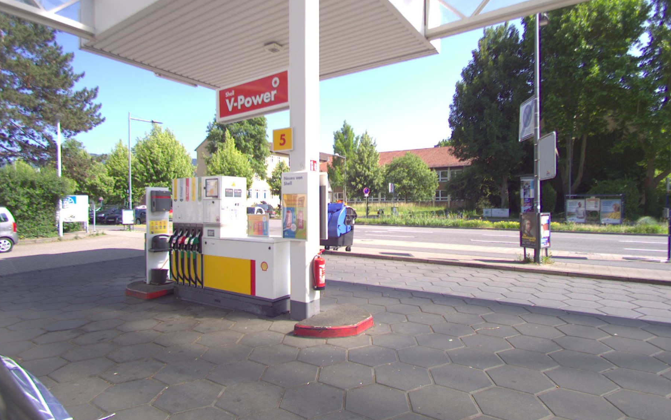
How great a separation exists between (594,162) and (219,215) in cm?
4551

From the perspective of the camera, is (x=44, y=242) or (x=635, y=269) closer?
(x=635, y=269)

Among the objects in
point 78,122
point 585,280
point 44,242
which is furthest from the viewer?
point 78,122

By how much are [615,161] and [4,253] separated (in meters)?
48.8

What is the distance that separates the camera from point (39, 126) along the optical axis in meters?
25.0

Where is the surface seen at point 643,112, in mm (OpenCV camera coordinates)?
(24506, -7542, 29841)

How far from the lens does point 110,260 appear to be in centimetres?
1059

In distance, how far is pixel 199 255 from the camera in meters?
5.68

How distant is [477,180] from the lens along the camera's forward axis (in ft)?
146

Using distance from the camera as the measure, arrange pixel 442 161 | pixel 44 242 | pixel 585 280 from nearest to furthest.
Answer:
pixel 585 280
pixel 44 242
pixel 442 161

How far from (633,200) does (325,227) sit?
125 feet

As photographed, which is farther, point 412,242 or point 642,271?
point 412,242

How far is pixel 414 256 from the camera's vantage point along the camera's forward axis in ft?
36.3

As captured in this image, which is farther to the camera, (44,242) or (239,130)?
(239,130)

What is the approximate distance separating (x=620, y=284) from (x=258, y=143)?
210 ft

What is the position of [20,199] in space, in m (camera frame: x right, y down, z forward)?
(-13.28, -0.42, 15.30)

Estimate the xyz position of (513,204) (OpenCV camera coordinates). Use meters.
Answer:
(20.62, -0.67, 43.30)

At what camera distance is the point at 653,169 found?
3327cm

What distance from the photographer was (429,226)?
26040 millimetres

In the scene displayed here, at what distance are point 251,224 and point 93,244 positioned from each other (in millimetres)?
13405

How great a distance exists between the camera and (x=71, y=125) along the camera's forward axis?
22.5m

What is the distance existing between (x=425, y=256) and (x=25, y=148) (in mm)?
28725

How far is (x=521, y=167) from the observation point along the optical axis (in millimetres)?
43473
